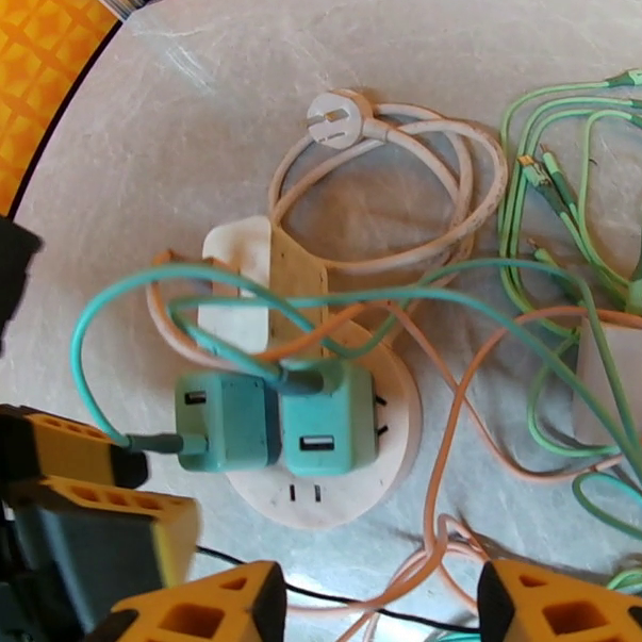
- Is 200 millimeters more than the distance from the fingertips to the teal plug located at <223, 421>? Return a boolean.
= true
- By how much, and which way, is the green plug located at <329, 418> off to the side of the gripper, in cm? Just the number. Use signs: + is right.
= -1.9
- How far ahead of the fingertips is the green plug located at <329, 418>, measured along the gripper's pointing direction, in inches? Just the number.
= 2.5
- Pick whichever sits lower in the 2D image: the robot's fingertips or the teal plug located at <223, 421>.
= the robot's fingertips
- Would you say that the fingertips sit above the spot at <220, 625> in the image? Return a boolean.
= true
